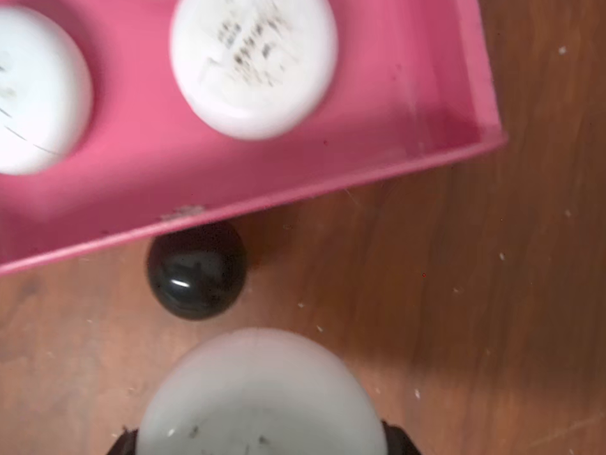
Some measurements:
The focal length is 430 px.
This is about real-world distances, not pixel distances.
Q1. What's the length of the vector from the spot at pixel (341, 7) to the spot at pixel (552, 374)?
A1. 13.1cm

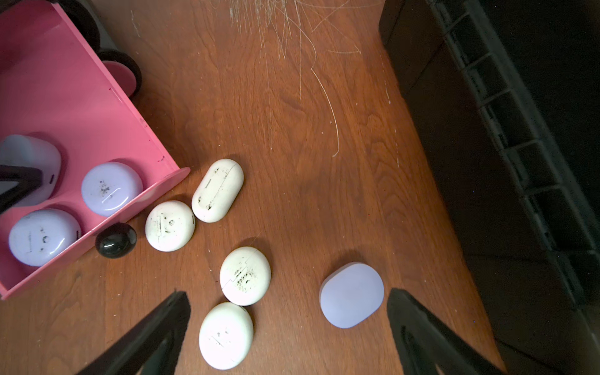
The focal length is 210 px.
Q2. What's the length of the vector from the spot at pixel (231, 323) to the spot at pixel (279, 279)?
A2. 5.5cm

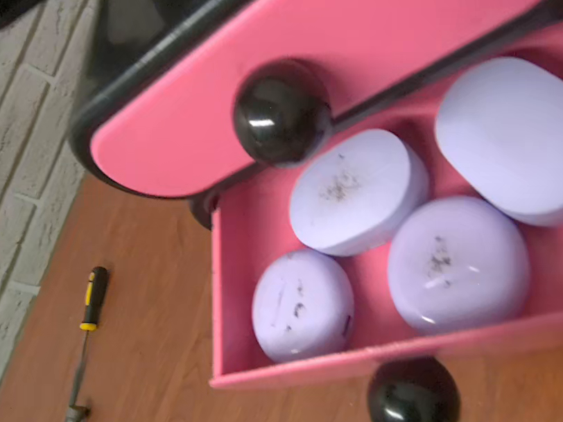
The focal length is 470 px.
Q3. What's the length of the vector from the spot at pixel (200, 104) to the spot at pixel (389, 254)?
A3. 8.3cm

